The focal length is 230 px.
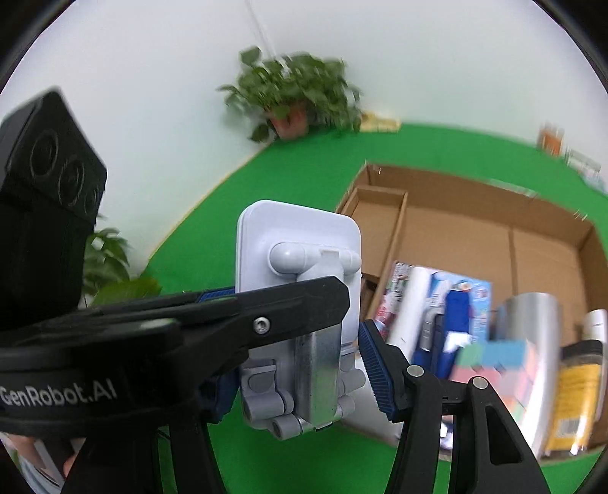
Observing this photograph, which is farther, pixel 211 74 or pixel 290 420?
pixel 211 74

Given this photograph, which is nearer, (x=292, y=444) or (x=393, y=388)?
(x=393, y=388)

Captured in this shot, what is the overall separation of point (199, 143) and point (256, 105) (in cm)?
29.6

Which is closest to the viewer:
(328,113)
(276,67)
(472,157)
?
(472,157)

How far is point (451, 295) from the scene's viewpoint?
175 millimetres

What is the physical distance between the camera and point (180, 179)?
610 mm

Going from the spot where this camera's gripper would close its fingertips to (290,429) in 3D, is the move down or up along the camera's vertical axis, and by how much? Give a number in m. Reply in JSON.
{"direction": "down", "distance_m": 0.044}

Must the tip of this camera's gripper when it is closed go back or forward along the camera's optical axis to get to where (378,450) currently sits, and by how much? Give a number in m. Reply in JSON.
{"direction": "forward", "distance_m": 0.038}

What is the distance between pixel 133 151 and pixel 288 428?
685 mm

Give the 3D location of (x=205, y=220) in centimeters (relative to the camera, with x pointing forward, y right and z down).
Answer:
(58.5, -26.7, -11.3)

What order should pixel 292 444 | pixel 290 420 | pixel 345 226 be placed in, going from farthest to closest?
pixel 292 444, pixel 345 226, pixel 290 420

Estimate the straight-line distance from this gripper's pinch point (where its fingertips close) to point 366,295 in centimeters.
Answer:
14.1

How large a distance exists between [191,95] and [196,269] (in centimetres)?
54.7

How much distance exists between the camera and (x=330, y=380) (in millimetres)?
99

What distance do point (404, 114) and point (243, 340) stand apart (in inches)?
36.49

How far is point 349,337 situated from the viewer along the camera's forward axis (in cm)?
11.5

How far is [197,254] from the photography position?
1.604ft

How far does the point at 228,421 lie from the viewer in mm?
226

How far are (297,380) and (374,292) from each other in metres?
0.175

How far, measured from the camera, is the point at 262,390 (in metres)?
0.097

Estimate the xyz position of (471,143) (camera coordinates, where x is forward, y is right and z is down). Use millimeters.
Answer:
(503, 504, -359)

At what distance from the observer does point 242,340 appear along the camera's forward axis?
6.5 cm

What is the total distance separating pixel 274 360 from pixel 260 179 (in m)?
0.627

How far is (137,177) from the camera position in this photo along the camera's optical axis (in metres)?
0.488

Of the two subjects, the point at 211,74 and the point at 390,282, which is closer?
the point at 390,282

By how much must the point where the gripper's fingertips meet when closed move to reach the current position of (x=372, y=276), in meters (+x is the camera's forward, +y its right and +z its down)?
(0.120, 0.074, -0.020)

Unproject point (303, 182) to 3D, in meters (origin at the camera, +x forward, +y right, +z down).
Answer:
(0.554, -0.001, -0.196)
